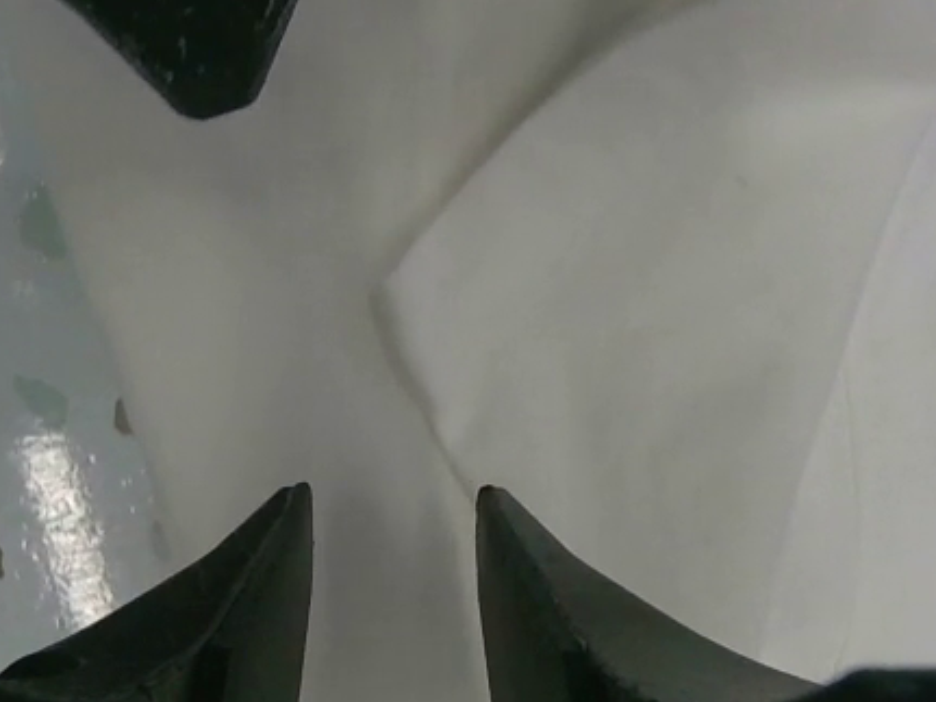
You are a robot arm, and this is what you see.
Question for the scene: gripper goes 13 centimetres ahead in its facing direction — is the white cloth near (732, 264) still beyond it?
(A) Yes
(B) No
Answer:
(B) No
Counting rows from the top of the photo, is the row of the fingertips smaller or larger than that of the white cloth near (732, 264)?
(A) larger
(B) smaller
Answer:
(A) larger
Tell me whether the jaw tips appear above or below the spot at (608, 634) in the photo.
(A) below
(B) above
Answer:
(B) above
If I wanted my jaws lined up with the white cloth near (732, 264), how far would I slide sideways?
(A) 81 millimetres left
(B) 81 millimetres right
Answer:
(B) 81 millimetres right
